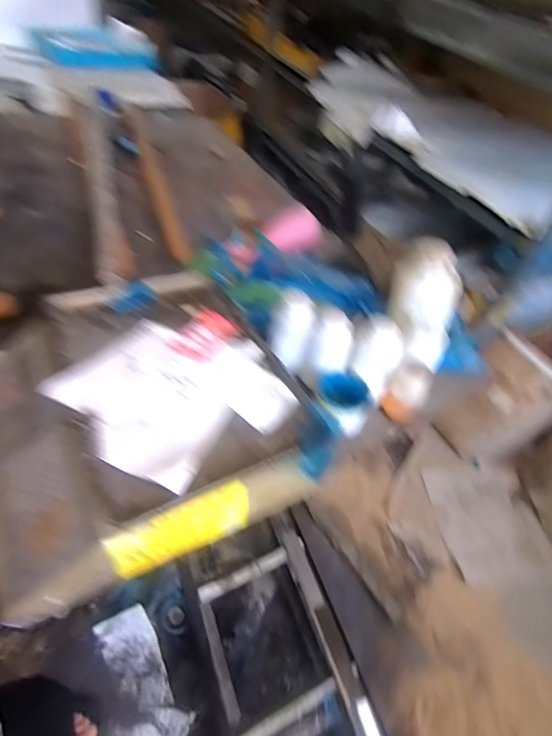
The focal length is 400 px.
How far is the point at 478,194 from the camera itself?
119.6cm

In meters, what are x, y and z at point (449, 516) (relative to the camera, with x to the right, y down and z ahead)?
(0.603, 0.516, 1.390)

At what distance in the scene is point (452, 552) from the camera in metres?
1.25

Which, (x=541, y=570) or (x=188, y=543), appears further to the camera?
(x=541, y=570)

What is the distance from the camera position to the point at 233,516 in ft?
1.37

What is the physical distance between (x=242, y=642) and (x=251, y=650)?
29mm

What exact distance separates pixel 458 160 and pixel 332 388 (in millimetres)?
1076

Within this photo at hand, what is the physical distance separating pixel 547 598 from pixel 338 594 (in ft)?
2.02

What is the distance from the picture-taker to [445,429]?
1567 mm

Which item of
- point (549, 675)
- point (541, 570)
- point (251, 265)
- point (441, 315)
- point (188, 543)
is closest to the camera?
point (188, 543)

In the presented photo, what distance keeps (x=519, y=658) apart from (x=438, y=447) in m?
0.69

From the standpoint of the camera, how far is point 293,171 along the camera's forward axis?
6.903 ft

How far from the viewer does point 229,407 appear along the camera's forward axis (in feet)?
1.45

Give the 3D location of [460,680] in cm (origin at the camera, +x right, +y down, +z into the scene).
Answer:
(46.1, 77.9, 99.5)

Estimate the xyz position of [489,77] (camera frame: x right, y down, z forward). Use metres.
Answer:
(0.969, -1.318, 1.811)

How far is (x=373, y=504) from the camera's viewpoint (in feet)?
4.45

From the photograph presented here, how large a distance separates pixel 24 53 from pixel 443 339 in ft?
7.06

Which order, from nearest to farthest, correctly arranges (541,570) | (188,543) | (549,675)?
(188,543) < (549,675) < (541,570)

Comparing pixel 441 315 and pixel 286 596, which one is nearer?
pixel 441 315

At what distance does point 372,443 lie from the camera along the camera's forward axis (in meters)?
1.50

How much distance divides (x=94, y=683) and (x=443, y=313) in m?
1.11

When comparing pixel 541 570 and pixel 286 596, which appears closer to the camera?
pixel 286 596

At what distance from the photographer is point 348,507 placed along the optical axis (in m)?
1.36
